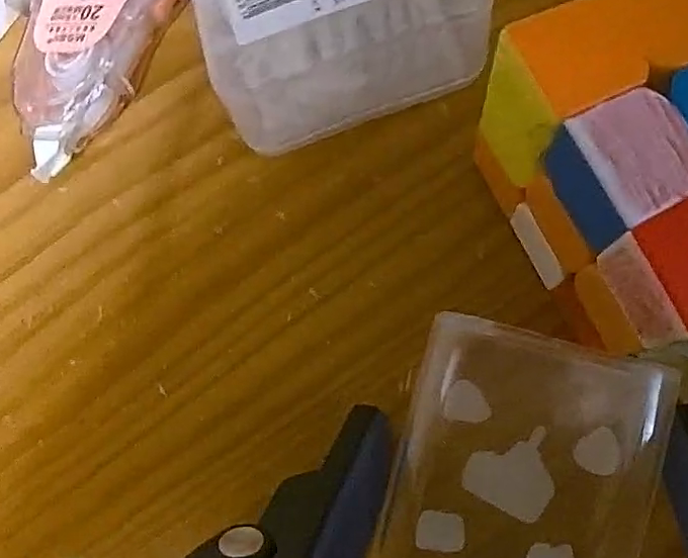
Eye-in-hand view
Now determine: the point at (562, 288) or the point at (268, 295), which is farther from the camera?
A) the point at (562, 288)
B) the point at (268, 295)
B
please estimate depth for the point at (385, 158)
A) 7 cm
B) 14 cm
B
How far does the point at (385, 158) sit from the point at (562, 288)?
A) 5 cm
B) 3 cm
A
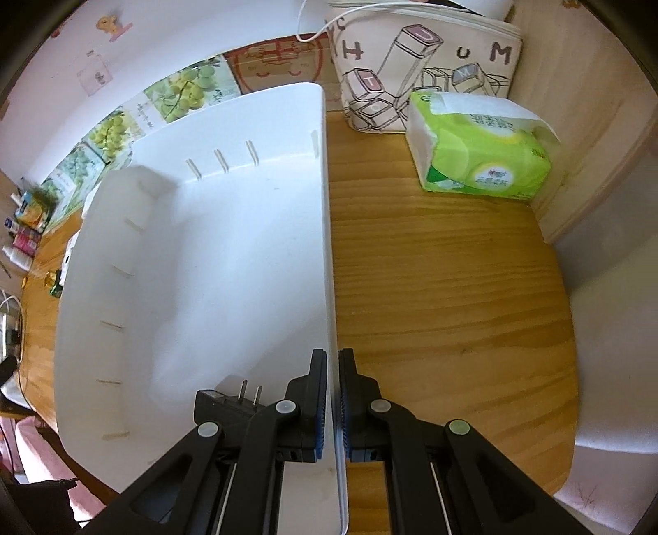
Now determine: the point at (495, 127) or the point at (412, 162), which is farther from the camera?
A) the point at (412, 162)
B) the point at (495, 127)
A
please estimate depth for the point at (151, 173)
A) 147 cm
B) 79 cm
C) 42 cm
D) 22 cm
D
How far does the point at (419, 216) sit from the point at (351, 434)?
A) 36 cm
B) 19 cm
B
